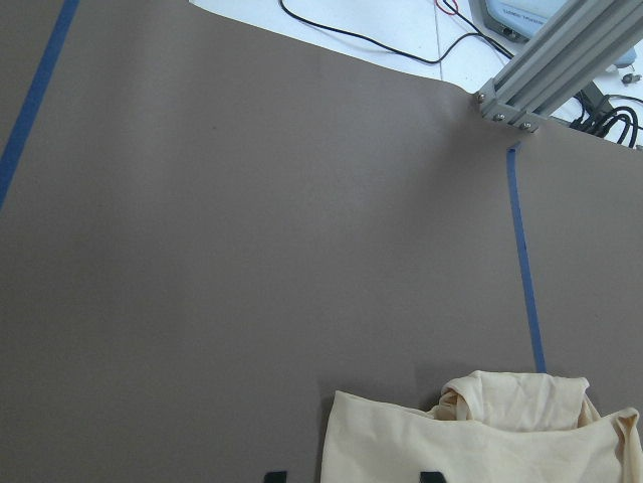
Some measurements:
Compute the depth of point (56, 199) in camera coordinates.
It's about 11.5 inches away.
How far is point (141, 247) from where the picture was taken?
Around 11.8 inches.
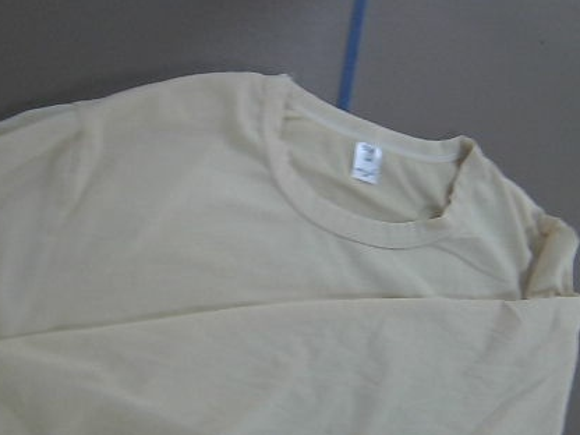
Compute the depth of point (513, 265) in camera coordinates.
It's about 19.5 inches away.
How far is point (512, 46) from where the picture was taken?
Around 20.9 inches.
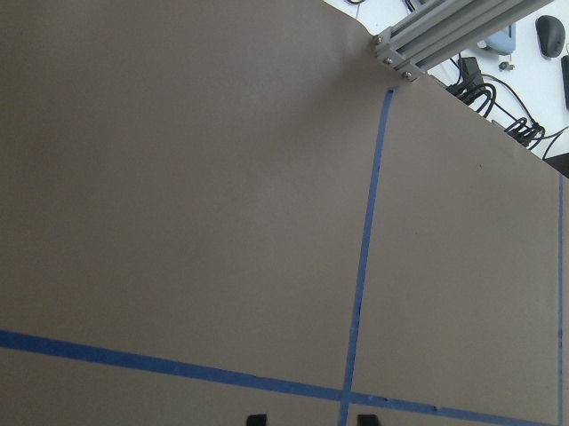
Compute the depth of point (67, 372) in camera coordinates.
It's about 10.5 inches away.
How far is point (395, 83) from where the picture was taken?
Around 19.7 inches.
